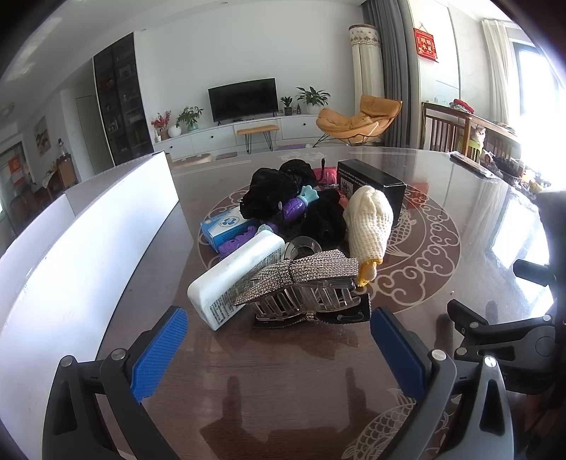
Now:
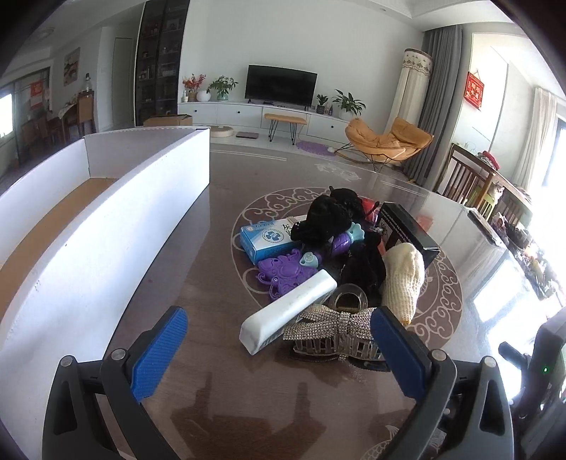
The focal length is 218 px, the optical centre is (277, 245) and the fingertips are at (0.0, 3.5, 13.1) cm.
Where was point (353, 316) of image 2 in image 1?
[295, 261]
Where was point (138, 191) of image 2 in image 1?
[103, 213]
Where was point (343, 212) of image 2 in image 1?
[283, 176]
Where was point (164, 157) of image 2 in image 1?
[121, 182]
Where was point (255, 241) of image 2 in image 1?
[212, 230]
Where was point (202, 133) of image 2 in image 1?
[157, 156]
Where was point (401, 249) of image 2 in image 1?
[358, 193]
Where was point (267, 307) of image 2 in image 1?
[206, 273]
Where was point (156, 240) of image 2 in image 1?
[131, 255]
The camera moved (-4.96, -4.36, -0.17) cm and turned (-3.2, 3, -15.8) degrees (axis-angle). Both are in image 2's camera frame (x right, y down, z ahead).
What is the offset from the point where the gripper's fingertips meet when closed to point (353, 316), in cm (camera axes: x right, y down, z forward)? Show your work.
Same point in image 1: (295, 261)
Lens distortion: too large to triangulate
Depth ≈ 13.6 cm
Right of the camera ≈ 5.2 cm
Down from the camera ≈ 4.8 cm
From the fingertips = (right, down, depth) - fingertips = (5.2, 4.8, 13.6) - (0.0, 3.5, 13.1) = (5.2, 1.3, 0.5) cm
Would closing now pinch that exact spot? no
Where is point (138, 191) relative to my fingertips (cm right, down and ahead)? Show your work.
Same point in image 1: (103, 213)
Lens distortion: too large to triangulate
Depth ≈ 16.3 cm
Right of the camera ≈ -12.4 cm
Down from the camera ≈ -4.9 cm
From the fingertips = (right, down, depth) - fingertips = (-12.4, -4.9, 16.3) - (0.0, 3.5, 13.1) = (-12.4, -8.4, 3.2) cm
Would closing now pinch that exact spot? no
